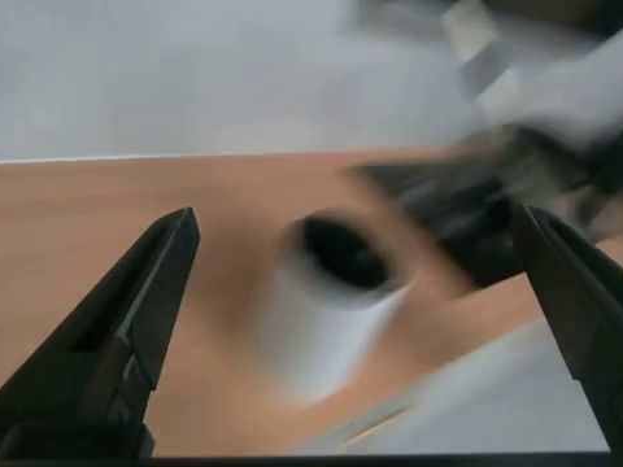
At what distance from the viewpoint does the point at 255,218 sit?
816 millimetres

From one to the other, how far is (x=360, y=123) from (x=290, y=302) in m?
0.79

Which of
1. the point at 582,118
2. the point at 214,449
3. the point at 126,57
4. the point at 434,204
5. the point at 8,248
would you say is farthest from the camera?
the point at 582,118

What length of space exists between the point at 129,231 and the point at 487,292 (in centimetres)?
72.6

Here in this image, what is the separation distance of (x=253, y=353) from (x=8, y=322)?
0.29m

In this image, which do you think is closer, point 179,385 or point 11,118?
point 179,385

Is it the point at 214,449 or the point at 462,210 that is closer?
the point at 214,449

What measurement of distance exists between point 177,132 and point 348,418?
63.3cm

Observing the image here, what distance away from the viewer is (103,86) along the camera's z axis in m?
0.73

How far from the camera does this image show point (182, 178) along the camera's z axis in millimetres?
838

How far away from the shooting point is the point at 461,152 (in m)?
1.48

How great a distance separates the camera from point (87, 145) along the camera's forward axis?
78.5 centimetres

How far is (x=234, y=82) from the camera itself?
851 millimetres

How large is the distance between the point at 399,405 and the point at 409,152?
3.027ft

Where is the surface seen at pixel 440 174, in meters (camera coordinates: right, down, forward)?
(0.399, -0.181, 1.287)

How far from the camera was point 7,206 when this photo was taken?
0.64 meters

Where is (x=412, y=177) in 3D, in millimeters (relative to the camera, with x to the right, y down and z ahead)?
(291, -162, 1208)

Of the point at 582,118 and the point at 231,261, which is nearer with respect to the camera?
the point at 231,261

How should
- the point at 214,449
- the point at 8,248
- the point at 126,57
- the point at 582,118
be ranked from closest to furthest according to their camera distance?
the point at 214,449
the point at 8,248
the point at 126,57
the point at 582,118

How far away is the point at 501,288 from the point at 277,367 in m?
0.63

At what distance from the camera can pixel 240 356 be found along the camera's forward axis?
1.883 ft

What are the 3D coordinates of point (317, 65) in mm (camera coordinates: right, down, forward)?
(14, -370, 932)

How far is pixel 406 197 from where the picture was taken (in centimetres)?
109.9
